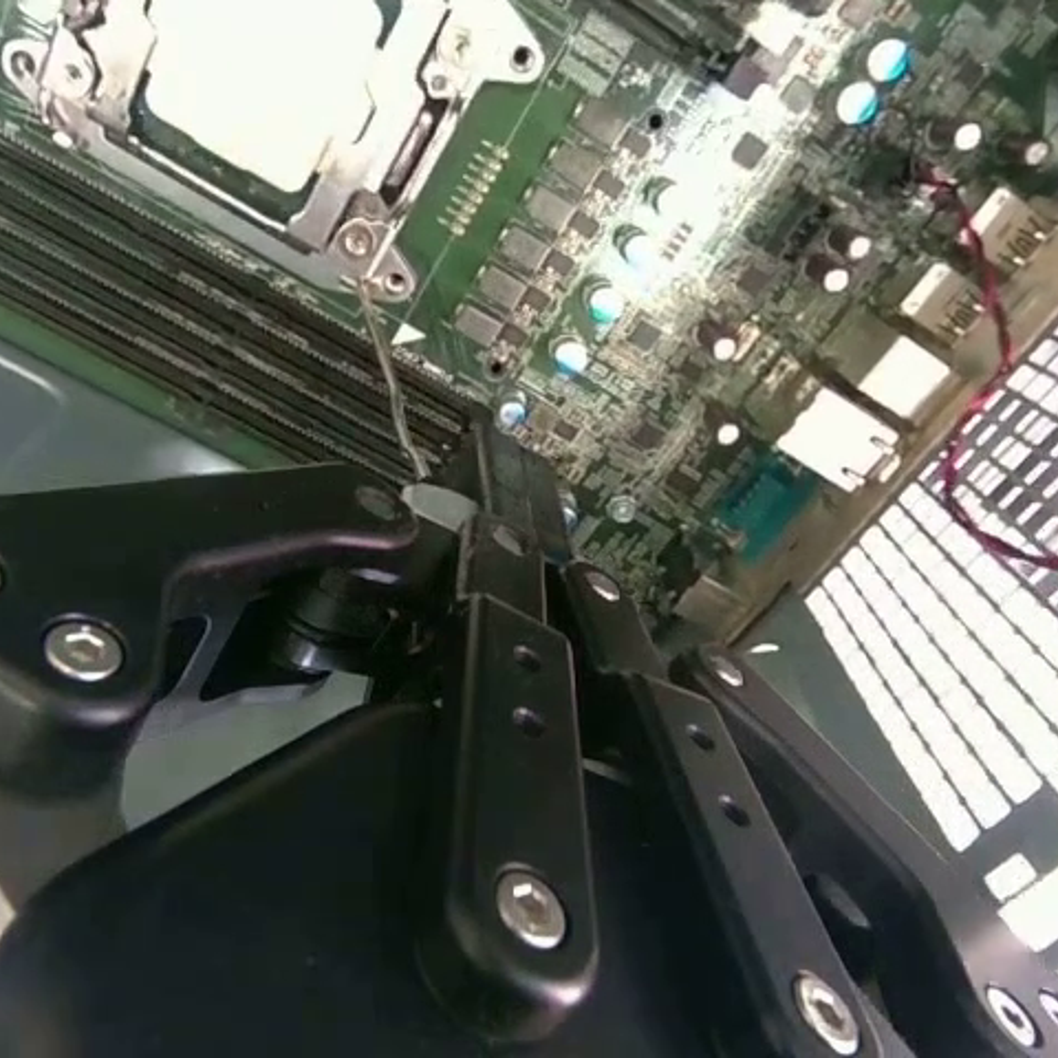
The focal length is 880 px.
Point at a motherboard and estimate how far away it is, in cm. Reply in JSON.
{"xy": [708, 265], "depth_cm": 20.8}
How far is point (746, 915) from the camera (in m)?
0.070
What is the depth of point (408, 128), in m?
0.192
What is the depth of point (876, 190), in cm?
19.7
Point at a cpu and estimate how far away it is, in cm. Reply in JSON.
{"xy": [278, 91], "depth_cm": 18.7}
